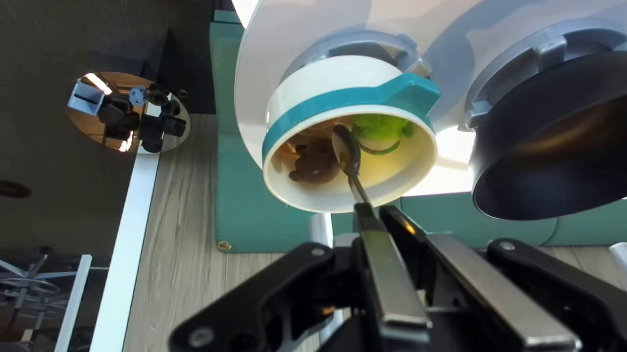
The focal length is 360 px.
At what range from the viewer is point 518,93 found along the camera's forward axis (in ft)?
0.83

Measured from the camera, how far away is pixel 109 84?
4.075 ft

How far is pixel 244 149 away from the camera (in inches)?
54.61

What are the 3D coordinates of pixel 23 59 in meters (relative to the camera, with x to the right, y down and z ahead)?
(-1.200, -0.490, 1.479)

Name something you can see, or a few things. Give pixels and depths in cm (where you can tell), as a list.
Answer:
- white pot (314, 90): 22.2 cm
- metal spoon (347, 148)

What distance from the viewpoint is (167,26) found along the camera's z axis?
141.9cm

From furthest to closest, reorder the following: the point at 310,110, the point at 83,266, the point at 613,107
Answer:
1. the point at 83,266
2. the point at 613,107
3. the point at 310,110

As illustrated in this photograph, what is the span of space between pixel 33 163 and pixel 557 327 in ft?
8.11

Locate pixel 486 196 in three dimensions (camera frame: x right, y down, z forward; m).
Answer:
(0.152, 0.017, 0.320)

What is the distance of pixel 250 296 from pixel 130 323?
4.548 ft

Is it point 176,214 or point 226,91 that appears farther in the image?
point 176,214

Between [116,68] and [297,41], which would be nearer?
[297,41]

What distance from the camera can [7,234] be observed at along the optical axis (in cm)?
253.1

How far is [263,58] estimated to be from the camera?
26.8 centimetres

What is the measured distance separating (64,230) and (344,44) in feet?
9.63

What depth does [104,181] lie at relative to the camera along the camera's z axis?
213.0cm

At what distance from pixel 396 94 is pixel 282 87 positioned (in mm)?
80

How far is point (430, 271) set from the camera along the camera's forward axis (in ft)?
0.40
